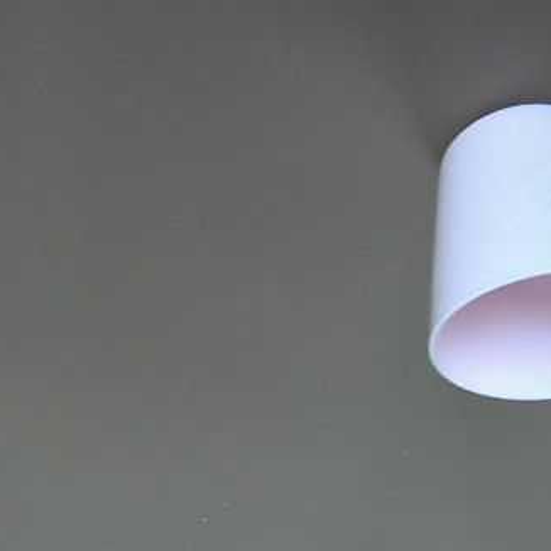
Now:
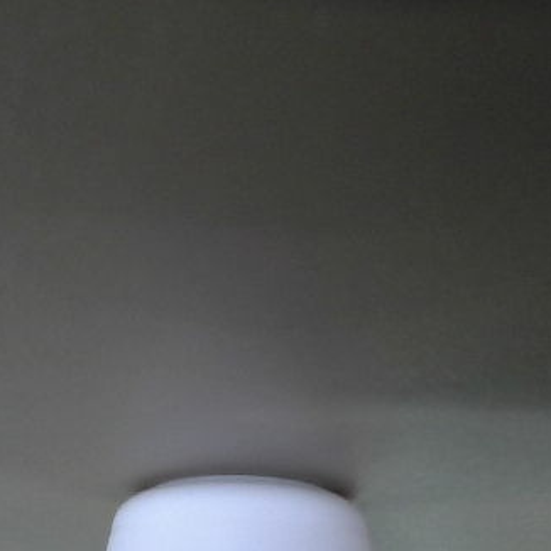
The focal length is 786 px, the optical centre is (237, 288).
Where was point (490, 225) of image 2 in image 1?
out of view
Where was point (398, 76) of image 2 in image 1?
out of view
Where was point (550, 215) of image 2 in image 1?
out of view
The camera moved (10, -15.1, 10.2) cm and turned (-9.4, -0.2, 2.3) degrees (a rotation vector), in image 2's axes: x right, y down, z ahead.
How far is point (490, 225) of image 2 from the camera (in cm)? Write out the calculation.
Match in image 1: out of view, so can't triangulate
Depth ≈ 7.6 cm
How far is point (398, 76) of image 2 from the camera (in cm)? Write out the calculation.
Match in image 1: out of view, so can't triangulate
Depth ≈ 5.8 cm
